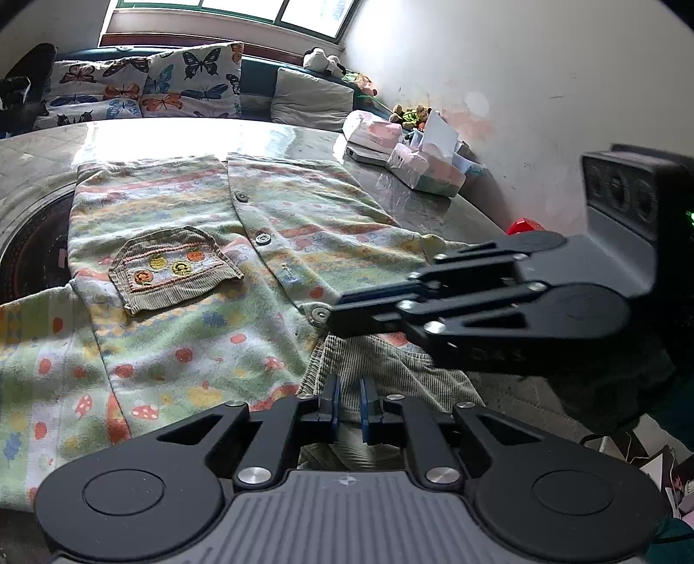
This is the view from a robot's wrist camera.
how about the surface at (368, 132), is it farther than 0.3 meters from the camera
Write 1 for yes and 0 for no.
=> 1
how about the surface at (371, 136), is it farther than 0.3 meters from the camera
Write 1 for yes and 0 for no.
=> 1
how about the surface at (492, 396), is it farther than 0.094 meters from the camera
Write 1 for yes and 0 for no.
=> 1
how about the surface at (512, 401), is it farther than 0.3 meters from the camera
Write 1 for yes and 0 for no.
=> 0
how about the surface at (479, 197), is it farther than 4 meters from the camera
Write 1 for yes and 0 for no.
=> 0
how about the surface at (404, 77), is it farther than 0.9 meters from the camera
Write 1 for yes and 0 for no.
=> 1
